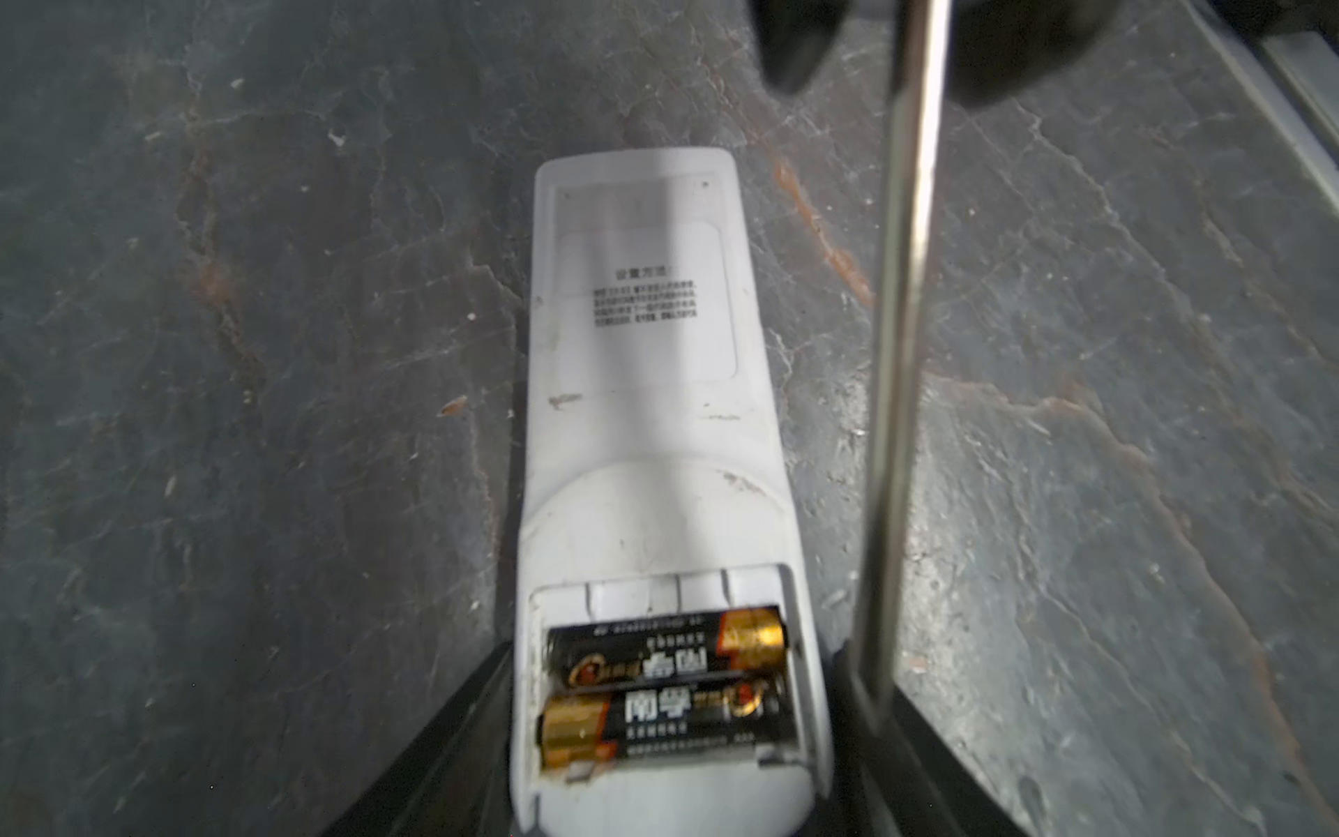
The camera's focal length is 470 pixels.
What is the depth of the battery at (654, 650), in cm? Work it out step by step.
Actual size ≈ 4.3 cm
Edge pixels: (547, 660), (786, 638)
Size in pixels = √((786 − 547)² + (660 − 638)²) = 240 px
Distance from the camera = focal length × actual size ÷ size in pixels = 470 × 4.3 ÷ 240 = 8.4 cm
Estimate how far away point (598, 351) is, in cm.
10.6
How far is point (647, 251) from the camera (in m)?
0.114
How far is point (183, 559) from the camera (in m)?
0.107
